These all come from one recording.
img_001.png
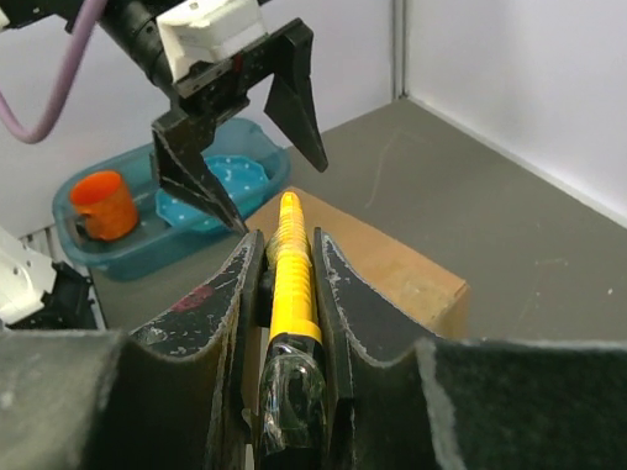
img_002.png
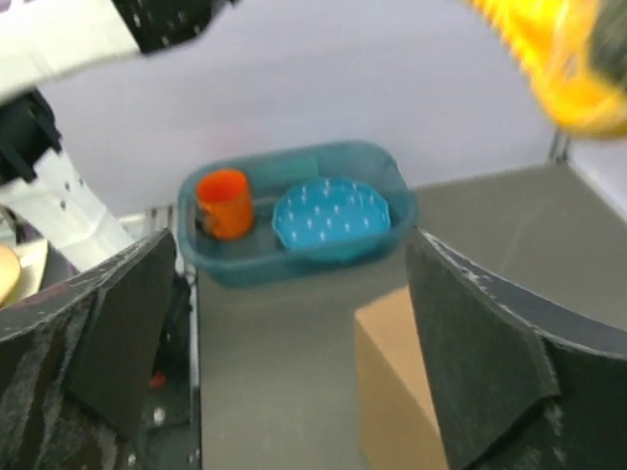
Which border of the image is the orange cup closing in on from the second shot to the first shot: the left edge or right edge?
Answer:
left edge
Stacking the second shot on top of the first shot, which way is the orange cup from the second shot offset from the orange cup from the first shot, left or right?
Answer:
right
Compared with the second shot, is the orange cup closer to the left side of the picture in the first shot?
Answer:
yes
